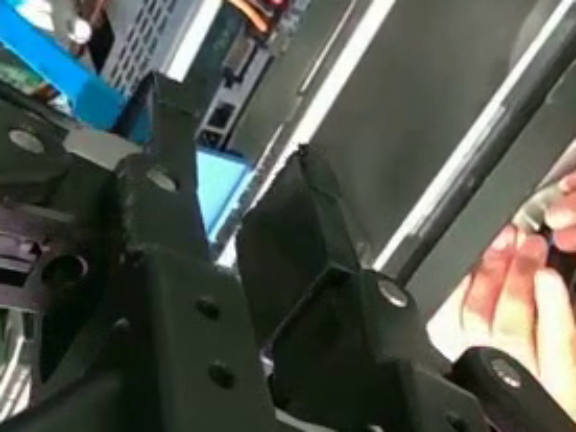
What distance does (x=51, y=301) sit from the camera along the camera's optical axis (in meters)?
0.107

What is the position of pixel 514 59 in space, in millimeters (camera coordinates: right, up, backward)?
(59, 41, -227)

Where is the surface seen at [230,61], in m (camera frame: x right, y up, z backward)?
(-0.015, 0.039, -0.210)

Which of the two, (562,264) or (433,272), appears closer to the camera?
(433,272)

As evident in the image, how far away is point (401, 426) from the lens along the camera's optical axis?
0.094 m

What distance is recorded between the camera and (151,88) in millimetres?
149

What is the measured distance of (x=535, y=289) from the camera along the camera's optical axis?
49.0 centimetres

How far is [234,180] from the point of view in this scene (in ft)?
0.739

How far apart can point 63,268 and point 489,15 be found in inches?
7.23

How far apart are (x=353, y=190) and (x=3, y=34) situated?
16.0 centimetres

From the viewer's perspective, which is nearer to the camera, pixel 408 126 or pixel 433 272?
pixel 433 272

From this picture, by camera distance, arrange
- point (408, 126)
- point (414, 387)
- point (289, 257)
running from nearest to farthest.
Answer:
point (414, 387) < point (289, 257) < point (408, 126)

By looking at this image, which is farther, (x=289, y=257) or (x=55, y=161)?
(x=289, y=257)

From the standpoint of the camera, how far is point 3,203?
0.101 metres

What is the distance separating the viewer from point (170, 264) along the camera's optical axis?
0.304 ft

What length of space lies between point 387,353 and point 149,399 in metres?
0.042

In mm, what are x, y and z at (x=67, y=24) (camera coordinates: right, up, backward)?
(-76, 66, -278)

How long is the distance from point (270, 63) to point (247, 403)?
144 millimetres

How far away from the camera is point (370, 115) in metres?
0.299

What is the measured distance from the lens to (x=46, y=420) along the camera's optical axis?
7.4 cm

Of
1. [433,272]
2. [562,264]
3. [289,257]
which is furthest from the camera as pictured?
[562,264]

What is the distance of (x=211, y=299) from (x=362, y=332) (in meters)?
0.029
